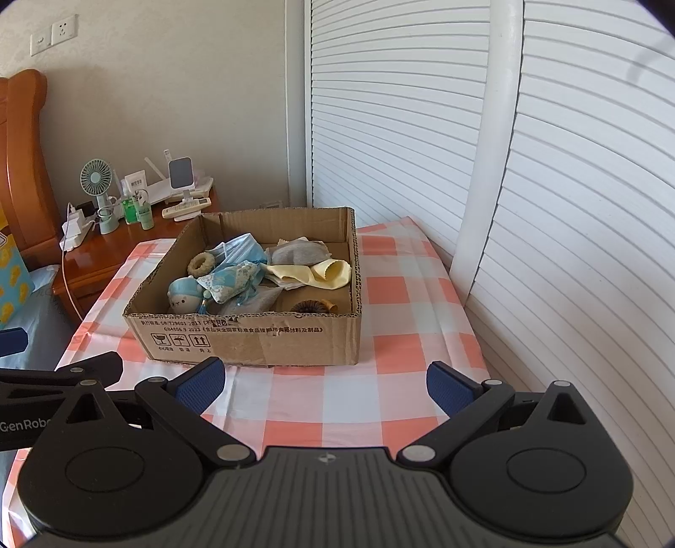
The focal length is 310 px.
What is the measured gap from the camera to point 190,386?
9.8 cm

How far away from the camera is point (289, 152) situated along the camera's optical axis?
3.322 ft

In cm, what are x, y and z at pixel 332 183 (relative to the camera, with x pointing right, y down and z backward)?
(1.8, -31.6, -90.3)

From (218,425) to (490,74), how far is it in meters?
0.496

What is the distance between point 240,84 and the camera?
81.5cm

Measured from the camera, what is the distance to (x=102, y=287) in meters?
0.595

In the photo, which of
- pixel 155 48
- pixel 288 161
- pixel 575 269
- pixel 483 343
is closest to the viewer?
pixel 575 269

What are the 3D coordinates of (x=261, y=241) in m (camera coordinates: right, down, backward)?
(-0.107, -0.079, -0.507)

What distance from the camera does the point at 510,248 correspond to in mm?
349

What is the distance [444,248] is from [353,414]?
36.0cm

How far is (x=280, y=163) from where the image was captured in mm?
1038

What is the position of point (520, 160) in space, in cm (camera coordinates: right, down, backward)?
(22.7, -15.1, -29.5)

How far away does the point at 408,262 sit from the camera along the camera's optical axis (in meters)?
0.477

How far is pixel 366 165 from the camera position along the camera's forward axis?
0.694 metres

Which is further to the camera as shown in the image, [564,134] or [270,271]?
[270,271]

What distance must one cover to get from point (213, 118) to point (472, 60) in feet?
2.640

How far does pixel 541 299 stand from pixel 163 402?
1.288 feet

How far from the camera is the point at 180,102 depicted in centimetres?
77.2

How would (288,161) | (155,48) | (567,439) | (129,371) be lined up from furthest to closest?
1. (288,161)
2. (155,48)
3. (129,371)
4. (567,439)

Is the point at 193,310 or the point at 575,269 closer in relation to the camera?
the point at 575,269

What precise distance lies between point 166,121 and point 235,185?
33.9cm

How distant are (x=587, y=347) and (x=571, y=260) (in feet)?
0.331
